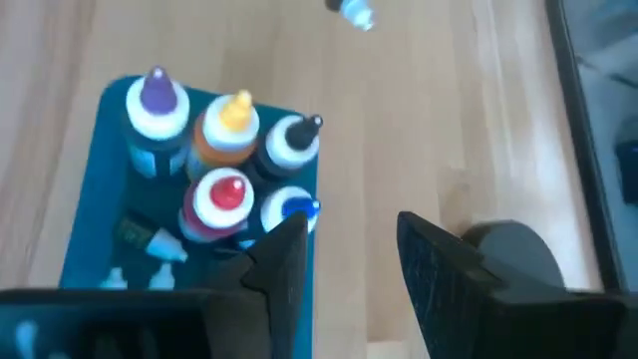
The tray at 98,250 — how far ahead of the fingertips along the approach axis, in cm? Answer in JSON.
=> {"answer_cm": 7.1}
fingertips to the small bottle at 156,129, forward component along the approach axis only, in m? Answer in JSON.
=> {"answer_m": 0.059}
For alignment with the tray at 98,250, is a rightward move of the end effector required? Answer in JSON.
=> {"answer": false}
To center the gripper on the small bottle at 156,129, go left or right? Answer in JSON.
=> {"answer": "left"}
